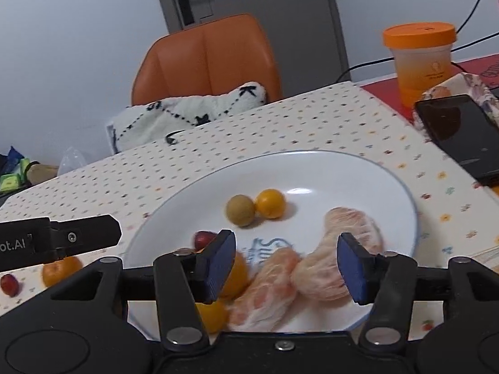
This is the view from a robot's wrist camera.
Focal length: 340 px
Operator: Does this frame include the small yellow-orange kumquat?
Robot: yes
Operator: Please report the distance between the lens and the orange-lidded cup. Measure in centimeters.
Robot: 40.1 cm, roughly.
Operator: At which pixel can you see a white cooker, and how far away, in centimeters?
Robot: I can't tell, because I don't see any white cooker.
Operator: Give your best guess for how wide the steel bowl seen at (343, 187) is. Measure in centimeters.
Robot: There isn't a steel bowl in this view.
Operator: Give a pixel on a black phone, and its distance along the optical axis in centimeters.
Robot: (468, 134), 31.2 cm
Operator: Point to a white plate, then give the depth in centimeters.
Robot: (366, 166), 26.4 cm
